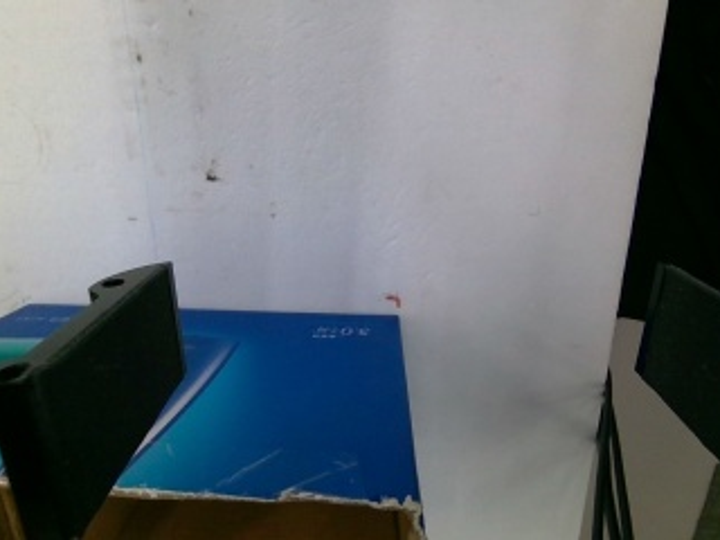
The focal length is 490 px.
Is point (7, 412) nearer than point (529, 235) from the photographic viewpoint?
Yes

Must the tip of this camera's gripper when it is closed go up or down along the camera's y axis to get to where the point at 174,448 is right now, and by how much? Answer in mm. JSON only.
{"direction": "down", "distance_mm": 60}

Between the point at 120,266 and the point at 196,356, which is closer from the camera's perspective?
the point at 196,356

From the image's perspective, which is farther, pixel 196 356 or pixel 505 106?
pixel 505 106

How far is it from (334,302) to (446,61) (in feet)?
0.52

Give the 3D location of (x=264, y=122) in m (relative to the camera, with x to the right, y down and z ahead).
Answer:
(-0.055, -0.085, 0.282)

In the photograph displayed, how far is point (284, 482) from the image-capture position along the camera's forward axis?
167 mm

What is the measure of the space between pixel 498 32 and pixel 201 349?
9.34 inches

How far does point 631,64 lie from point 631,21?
0.02 metres

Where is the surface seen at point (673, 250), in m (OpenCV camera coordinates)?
(0.252, -0.015, 0.386)

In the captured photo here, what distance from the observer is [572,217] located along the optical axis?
0.30 metres

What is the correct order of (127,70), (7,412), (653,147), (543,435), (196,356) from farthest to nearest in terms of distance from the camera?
(653,147)
(543,435)
(127,70)
(196,356)
(7,412)

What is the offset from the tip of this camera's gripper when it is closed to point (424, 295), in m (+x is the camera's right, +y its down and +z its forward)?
(0.030, 0.009, 0.197)

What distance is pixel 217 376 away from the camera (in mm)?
235

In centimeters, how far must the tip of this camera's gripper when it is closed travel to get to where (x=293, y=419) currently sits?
11.1

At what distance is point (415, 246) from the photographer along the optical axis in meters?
0.30

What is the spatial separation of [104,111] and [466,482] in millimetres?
340

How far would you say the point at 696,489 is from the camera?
1.07m

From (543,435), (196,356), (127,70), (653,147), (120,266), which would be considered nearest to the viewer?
(196,356)

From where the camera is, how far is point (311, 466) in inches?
6.89

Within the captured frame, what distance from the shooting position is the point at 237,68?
0.900 ft

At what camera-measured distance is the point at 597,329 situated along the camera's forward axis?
317mm

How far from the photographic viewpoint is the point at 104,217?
0.30 metres

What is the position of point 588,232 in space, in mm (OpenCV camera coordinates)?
(141, -23, 299)

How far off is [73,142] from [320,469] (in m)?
0.24

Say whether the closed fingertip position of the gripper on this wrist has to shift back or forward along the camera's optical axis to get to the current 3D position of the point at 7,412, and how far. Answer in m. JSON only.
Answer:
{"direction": "back", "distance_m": 0.052}

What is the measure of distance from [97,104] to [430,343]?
24.6 cm
